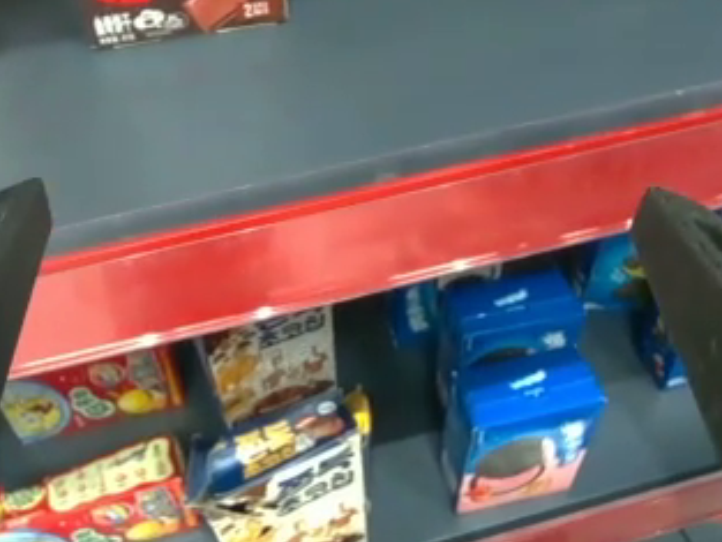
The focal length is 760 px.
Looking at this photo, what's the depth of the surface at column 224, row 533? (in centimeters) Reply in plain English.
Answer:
Relative to the camera, the surface at column 224, row 533 sits at a depth of 49.0 centimeters.
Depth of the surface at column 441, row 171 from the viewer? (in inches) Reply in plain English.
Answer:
The range from the camera to the surface at column 441, row 171 is 11.0 inches.
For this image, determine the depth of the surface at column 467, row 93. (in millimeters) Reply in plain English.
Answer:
The camera sees the surface at column 467, row 93 at a depth of 307 millimeters.
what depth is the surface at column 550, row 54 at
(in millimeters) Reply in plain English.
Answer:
The surface at column 550, row 54 lies at roughly 325 millimeters from the camera.
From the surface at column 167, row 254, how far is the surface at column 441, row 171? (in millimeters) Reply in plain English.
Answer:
The vector from the surface at column 167, row 254 to the surface at column 441, row 171 has a length of 103 millimeters.
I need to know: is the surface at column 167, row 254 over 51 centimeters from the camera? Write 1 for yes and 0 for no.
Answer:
0
